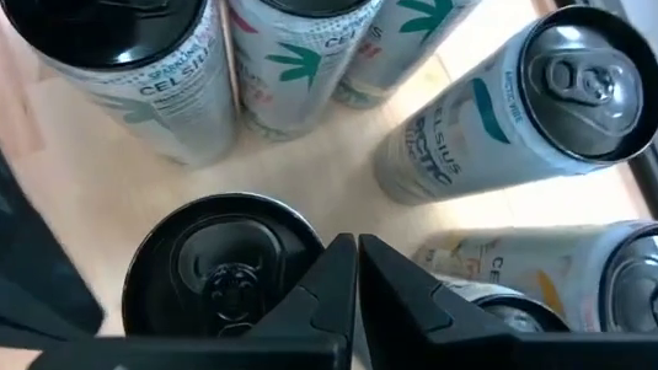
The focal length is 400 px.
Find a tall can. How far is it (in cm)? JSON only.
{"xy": [550, 113], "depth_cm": 12.7}
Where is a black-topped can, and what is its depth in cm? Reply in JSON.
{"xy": [226, 255], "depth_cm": 10.7}
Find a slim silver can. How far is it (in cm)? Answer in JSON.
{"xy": [624, 275], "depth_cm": 12.4}
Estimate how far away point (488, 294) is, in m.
0.118
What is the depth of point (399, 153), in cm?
22.7
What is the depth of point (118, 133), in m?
0.295
